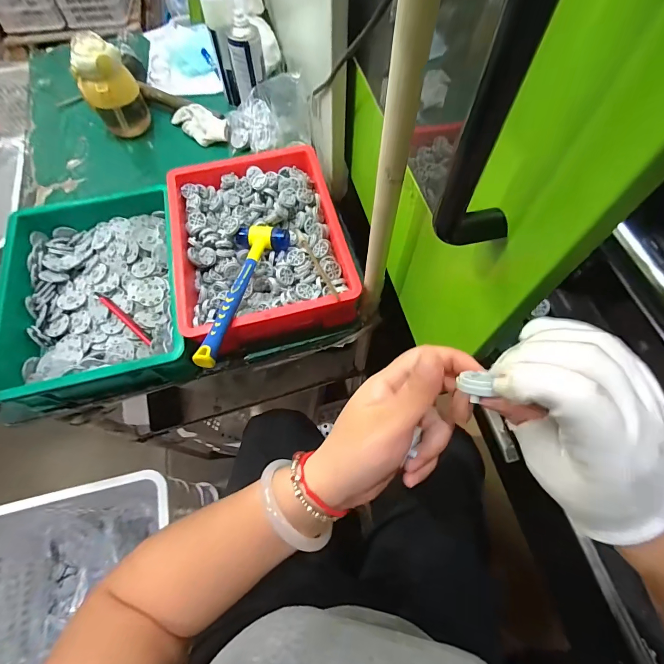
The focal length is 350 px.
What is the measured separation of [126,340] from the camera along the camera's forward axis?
0.540 m

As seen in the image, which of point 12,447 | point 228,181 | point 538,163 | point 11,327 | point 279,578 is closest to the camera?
point 538,163

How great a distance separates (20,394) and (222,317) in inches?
11.29

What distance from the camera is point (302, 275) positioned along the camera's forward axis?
1.905ft

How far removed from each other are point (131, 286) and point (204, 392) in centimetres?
30.4

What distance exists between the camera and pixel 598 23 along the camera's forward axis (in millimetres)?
171

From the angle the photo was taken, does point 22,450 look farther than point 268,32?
Yes

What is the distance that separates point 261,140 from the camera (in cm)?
75.6

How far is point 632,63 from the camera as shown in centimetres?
16.1

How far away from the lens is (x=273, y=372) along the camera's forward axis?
0.832 metres

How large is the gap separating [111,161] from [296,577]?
882 mm

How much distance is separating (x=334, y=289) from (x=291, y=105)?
47.3 centimetres

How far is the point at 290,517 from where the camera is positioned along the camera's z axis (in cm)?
23.9

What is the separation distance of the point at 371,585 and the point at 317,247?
50.2 centimetres

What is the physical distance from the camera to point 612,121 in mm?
175

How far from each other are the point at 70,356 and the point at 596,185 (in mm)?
657

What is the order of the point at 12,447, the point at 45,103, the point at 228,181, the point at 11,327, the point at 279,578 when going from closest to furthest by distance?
the point at 279,578, the point at 11,327, the point at 228,181, the point at 45,103, the point at 12,447

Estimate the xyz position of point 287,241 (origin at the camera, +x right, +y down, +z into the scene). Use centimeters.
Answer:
(-7.7, -15.2, 60.4)

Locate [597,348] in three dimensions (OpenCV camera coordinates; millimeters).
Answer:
(127, 8, 168)

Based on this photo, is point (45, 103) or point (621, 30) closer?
point (621, 30)

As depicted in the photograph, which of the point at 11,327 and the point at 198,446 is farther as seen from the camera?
the point at 198,446

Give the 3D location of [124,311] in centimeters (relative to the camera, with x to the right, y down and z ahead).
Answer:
(-33.2, -3.1, 56.4)

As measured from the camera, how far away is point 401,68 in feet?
0.882
